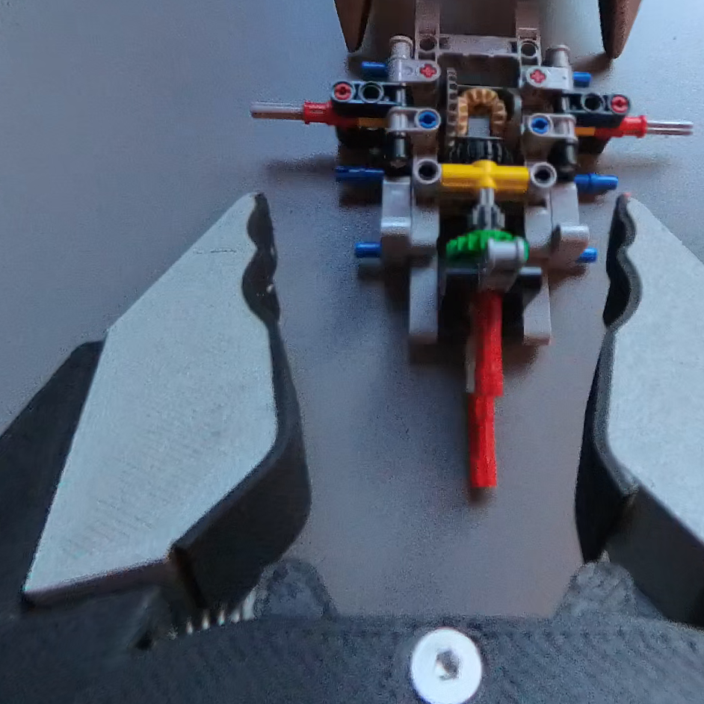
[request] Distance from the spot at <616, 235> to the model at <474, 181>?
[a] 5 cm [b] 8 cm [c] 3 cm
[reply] a
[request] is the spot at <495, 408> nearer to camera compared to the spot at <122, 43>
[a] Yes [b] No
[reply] a
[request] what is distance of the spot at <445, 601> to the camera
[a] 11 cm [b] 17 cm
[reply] b
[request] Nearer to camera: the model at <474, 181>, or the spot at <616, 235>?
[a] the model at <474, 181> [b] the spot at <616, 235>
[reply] b
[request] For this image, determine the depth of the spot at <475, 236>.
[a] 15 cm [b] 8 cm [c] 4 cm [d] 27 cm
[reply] a
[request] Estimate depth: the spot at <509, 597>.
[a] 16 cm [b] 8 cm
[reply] a
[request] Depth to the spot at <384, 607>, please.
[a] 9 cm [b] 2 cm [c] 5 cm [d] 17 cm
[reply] d
